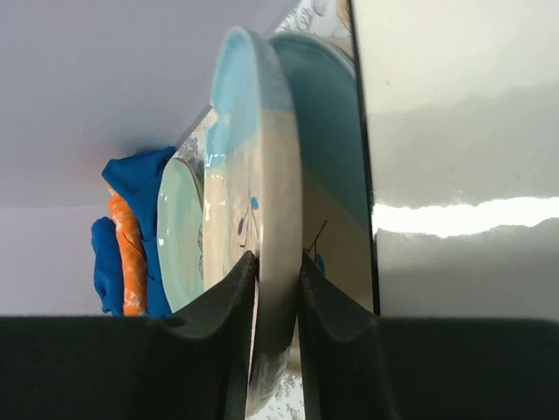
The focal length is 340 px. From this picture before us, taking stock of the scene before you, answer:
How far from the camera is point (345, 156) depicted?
169 millimetres

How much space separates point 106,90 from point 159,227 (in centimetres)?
19.2

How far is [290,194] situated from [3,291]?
922mm

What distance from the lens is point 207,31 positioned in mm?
275

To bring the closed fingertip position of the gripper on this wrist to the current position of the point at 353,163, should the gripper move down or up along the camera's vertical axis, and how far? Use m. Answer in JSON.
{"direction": "up", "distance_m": 0.043}

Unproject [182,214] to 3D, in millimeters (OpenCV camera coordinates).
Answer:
(-119, 1, 418)

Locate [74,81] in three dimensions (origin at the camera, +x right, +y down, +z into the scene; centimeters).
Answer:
(-19.8, -12.7, 32.7)

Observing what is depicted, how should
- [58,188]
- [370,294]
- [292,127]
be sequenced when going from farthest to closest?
1. [58,188]
2. [370,294]
3. [292,127]

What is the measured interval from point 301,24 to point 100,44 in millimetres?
175

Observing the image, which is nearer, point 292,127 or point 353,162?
point 292,127

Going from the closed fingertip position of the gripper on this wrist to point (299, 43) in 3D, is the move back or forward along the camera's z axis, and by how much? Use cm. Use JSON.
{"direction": "forward", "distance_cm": 3.5}

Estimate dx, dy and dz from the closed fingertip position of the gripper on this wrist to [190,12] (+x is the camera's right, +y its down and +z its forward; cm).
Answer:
(-6.5, -16.9, 10.5)

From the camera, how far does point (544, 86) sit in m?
0.096

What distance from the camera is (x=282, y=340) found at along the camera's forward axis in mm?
118

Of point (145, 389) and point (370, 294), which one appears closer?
point (145, 389)

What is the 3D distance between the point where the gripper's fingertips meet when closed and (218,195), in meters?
0.139

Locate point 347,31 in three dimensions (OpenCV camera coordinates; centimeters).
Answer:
(3.6, -9.8, 18.3)

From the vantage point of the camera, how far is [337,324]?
7.3 cm

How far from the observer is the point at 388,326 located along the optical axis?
34 millimetres

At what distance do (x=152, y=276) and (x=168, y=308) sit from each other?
0.054m

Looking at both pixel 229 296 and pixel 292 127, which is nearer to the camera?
pixel 229 296

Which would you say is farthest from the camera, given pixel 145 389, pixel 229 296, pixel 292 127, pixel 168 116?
pixel 168 116

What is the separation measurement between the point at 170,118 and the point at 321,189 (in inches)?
12.26

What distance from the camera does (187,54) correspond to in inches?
11.97

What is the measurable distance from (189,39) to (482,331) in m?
0.310

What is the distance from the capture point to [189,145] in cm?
41.7

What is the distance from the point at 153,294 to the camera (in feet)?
1.690
